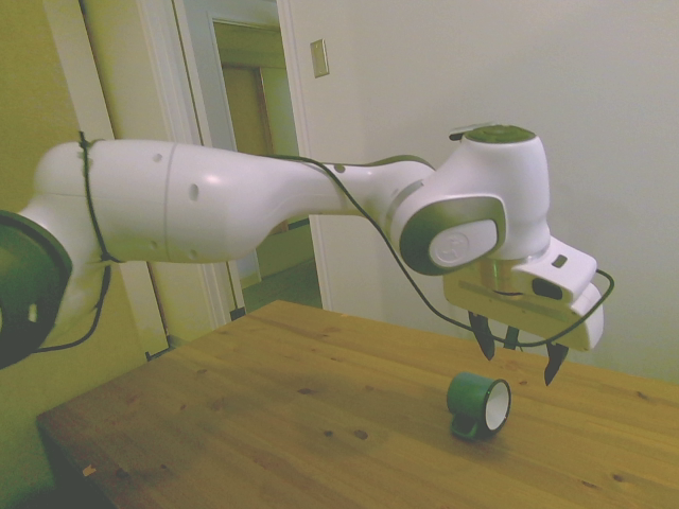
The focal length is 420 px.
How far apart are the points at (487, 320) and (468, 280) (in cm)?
7.9
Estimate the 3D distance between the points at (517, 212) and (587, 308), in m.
0.125
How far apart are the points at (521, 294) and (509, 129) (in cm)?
19.4
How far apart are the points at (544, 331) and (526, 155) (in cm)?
21.6
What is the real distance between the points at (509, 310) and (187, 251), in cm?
37.7
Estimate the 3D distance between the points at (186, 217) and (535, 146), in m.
0.319
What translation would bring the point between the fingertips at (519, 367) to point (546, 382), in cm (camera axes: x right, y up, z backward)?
1.8, -0.8, 4.0
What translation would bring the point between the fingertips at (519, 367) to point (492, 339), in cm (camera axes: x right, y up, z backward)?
-3.1, 3.5, -1.7
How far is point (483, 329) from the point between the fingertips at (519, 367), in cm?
7.5
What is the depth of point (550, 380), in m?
0.535
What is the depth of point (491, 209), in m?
0.391
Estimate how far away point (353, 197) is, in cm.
49.4
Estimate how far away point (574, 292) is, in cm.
41.5
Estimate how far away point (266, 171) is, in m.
0.401
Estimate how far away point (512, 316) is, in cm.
51.1
